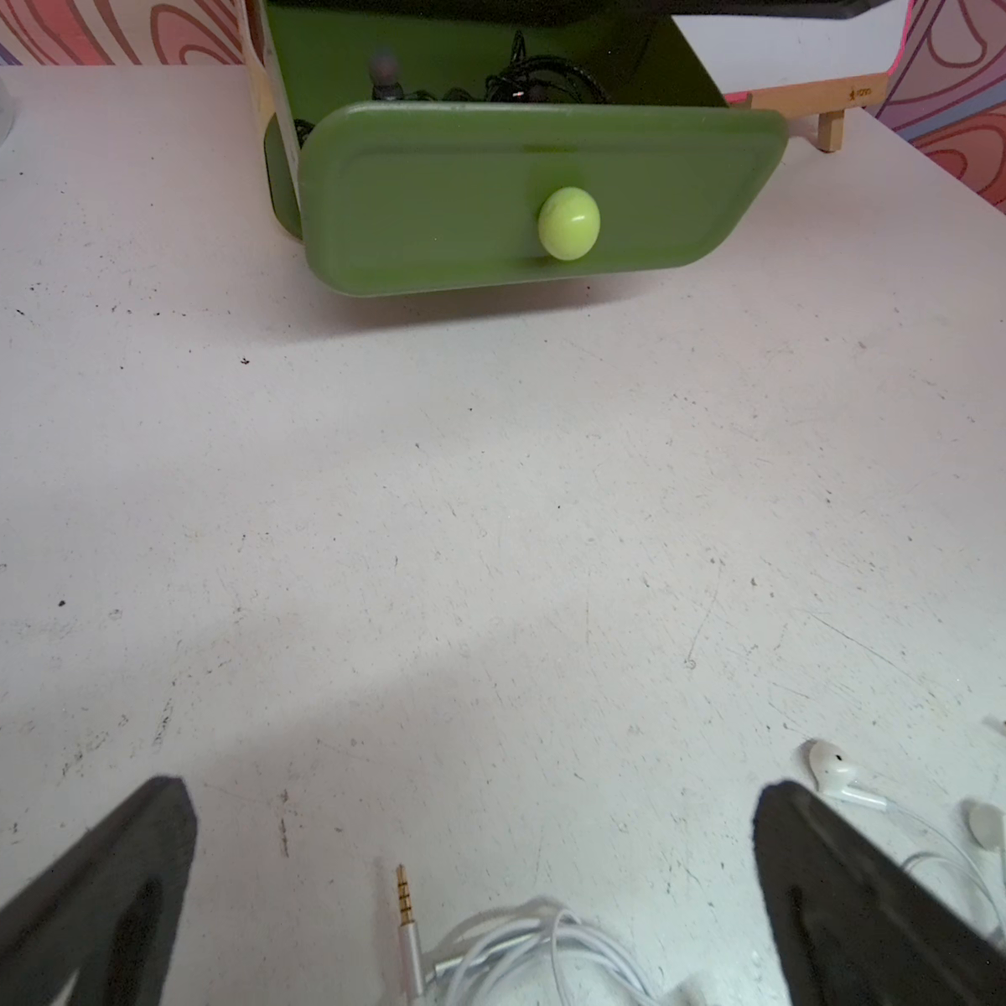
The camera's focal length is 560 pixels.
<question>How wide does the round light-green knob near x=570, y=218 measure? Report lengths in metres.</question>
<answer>Around 0.023 m, I'd say.</answer>
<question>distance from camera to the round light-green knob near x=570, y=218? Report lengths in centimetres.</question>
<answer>Roughly 21.1 cm.</answer>
